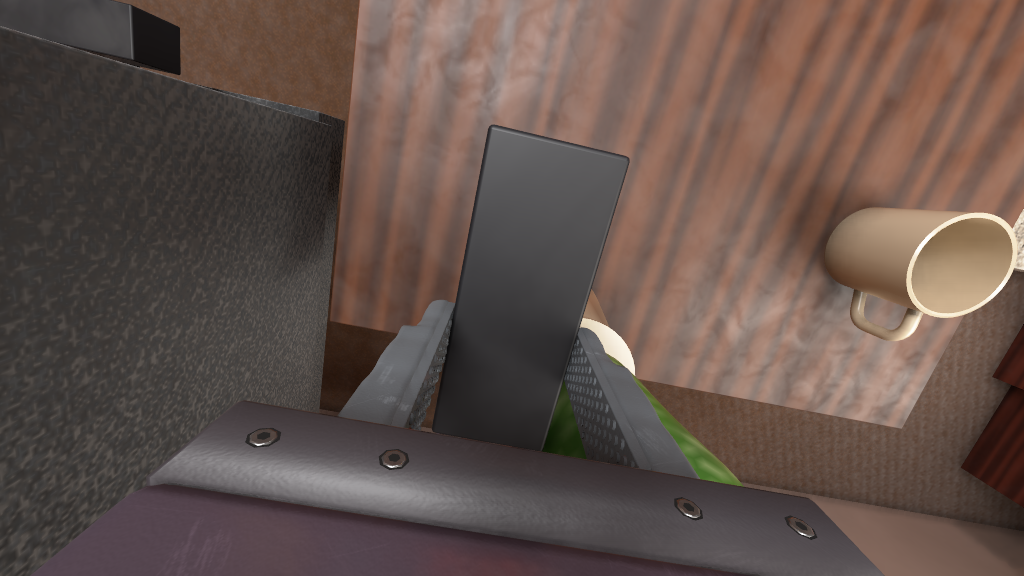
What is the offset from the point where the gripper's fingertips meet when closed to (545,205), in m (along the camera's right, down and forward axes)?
(0.014, -0.056, -0.033)

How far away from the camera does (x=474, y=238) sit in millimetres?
156

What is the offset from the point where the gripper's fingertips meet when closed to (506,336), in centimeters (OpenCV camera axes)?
(-0.1, -0.2, -1.5)

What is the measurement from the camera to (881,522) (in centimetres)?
140.7

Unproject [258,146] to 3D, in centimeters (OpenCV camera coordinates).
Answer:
(-25.2, -14.1, 38.7)

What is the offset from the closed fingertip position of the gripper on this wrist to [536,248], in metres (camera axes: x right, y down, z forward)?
(0.011, -0.039, -0.027)

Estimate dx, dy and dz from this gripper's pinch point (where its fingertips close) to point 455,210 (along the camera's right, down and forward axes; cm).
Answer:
(-5.7, -10.4, 21.8)

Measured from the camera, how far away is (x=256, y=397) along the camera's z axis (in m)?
0.478

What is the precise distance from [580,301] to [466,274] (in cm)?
4.9

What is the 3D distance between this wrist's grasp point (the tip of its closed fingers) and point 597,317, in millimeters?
166

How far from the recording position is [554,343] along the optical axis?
0.559 feet

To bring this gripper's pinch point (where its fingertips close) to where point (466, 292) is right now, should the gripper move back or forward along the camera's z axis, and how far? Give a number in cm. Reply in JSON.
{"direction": "back", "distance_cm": 2.1}

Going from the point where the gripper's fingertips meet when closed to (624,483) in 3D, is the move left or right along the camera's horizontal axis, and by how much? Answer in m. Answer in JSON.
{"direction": "right", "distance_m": 0.021}

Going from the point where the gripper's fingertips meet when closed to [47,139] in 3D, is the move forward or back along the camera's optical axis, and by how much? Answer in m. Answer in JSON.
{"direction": "forward", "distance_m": 0.027}

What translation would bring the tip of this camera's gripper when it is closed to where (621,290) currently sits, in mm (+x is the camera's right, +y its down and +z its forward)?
(121, -21, 244)

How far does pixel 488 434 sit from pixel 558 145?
0.132 metres

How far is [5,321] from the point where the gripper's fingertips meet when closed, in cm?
27.2

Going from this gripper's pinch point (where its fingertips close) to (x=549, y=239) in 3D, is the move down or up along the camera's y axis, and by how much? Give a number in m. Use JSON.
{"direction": "up", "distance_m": 0.043}

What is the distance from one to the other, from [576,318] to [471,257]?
5.1 cm

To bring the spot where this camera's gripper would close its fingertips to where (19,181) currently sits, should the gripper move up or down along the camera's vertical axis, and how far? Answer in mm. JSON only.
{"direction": "up", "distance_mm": 79}
